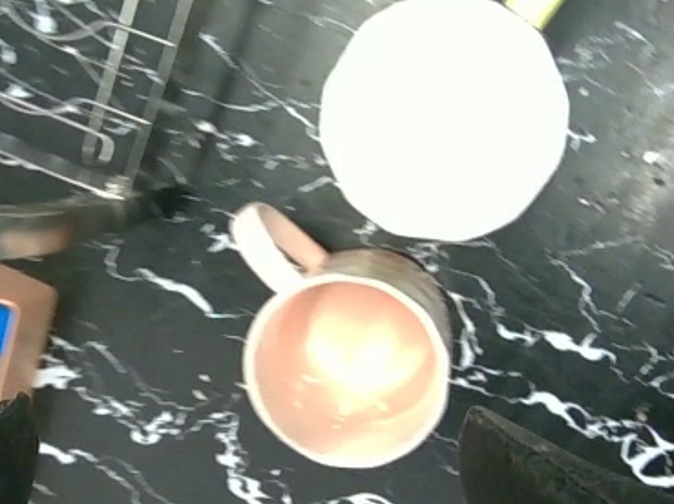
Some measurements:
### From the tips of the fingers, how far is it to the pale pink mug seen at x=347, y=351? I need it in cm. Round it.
About 25 centimetres from the pale pink mug seen at x=347, y=351.

